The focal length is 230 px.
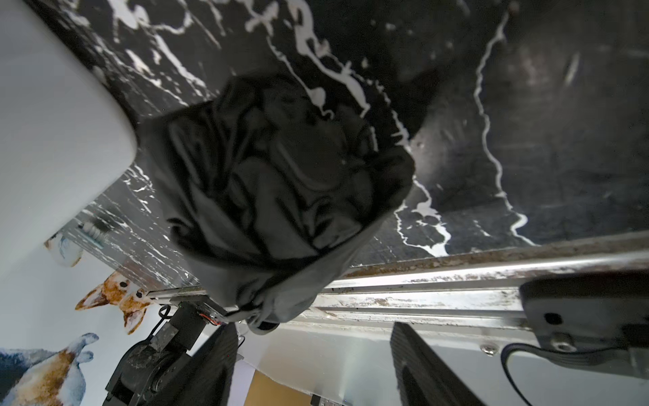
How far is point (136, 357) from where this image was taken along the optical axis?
0.364 metres

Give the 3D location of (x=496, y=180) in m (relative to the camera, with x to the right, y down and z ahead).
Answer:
(0.072, -0.009, 0.090)

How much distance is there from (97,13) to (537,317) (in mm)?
253

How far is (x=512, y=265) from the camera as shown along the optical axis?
113mm

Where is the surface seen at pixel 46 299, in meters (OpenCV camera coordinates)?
(-0.616, 0.201, 0.519)

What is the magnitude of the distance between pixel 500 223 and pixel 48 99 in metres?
0.219

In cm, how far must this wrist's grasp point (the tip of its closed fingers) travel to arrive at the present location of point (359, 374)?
33.8

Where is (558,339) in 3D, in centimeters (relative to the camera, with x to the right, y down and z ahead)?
(12.9, 6.6, 12.0)

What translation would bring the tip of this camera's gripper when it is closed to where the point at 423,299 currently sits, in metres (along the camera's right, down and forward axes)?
(0.076, 0.011, 0.066)

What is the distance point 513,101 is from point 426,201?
4.8cm

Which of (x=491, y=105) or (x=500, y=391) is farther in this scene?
(x=500, y=391)

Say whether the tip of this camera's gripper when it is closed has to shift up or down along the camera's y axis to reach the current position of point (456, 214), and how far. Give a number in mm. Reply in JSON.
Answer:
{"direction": "up", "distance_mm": 47}

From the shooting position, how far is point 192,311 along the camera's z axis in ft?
1.401

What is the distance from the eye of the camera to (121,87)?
132mm

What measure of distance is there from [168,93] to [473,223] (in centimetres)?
16.7

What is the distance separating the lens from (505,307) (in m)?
0.135

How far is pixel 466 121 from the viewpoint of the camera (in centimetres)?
8.0

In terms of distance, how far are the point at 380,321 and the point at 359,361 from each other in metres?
0.141

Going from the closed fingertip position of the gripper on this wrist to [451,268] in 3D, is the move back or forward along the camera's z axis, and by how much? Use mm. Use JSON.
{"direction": "forward", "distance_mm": 35}

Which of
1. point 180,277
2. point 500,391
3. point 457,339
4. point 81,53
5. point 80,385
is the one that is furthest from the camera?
point 80,385

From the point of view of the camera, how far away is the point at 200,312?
417 mm

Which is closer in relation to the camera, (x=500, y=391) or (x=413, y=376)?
(x=413, y=376)

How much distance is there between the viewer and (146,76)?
0.120 meters

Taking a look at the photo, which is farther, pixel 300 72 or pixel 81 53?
pixel 81 53

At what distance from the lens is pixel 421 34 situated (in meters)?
0.069

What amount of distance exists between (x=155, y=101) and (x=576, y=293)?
0.738ft

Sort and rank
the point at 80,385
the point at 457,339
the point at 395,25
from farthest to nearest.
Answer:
the point at 80,385 > the point at 457,339 > the point at 395,25
